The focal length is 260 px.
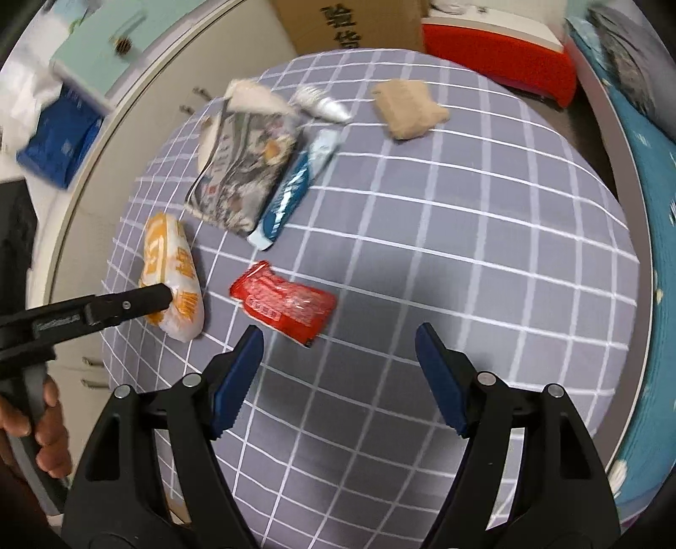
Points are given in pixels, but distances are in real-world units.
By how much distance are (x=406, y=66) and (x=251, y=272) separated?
0.248 metres

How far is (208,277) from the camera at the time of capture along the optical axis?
0.197m

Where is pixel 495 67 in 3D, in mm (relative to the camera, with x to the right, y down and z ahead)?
(727, -901, 795)

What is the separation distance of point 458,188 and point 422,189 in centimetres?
2.5

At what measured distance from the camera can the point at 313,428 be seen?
0.141 m

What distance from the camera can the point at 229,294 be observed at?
186 mm

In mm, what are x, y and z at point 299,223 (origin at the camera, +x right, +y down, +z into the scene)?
(-29, -26, 185)

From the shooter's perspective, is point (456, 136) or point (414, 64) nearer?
point (456, 136)

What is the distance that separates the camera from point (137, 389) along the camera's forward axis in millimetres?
193

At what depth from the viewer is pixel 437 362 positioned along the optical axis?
86 millimetres

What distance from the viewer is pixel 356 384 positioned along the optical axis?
0.143m

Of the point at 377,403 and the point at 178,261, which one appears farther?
the point at 178,261

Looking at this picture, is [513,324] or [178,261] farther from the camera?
[178,261]

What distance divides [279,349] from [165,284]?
9.6 cm

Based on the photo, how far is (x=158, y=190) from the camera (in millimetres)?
266

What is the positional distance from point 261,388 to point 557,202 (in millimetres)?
247

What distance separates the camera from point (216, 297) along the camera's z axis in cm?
18.9

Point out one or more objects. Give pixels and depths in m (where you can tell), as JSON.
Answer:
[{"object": "tan cloth wad", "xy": [407, 110], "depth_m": 0.170}, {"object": "bed", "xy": [651, 210]}, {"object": "red box", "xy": [499, 55]}, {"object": "red wrapper", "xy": [287, 302], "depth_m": 0.156}, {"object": "blue-white tube", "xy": [295, 190], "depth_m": 0.183}, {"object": "small white bottle", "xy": [325, 105], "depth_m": 0.194}]
